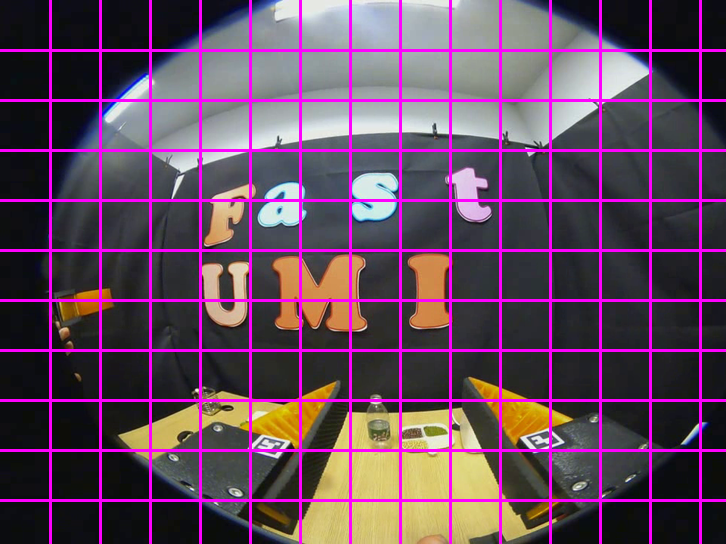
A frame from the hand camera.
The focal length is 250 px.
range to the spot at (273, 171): 99 centimeters
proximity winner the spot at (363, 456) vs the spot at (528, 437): The spot at (528, 437)
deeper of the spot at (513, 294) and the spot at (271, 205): The spot at (271, 205)
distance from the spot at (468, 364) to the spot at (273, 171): 124 centimeters
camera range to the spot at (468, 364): 79 centimeters
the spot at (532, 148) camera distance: 97 centimeters
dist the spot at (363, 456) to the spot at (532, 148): 178 centimeters
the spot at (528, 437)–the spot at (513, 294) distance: 93 centimeters
